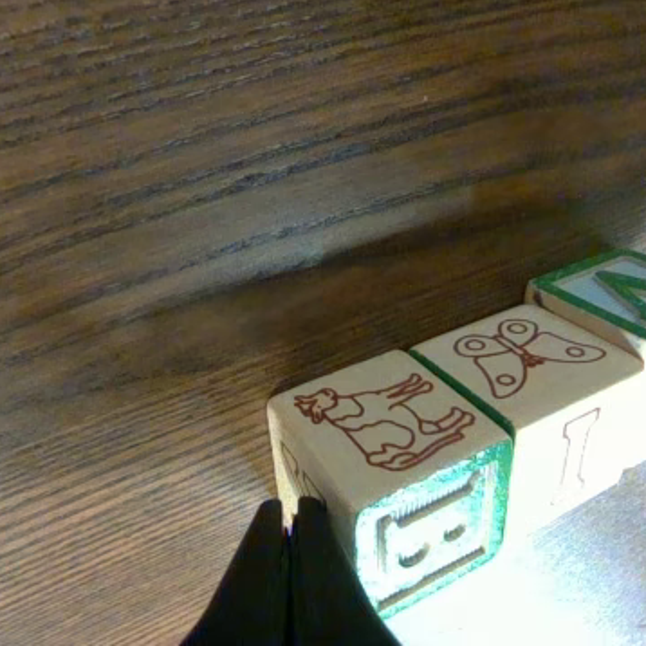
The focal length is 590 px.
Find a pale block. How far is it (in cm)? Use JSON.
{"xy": [388, 448], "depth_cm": 9.1}
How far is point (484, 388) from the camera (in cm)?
10.0
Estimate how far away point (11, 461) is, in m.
0.09
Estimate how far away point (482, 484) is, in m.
0.09
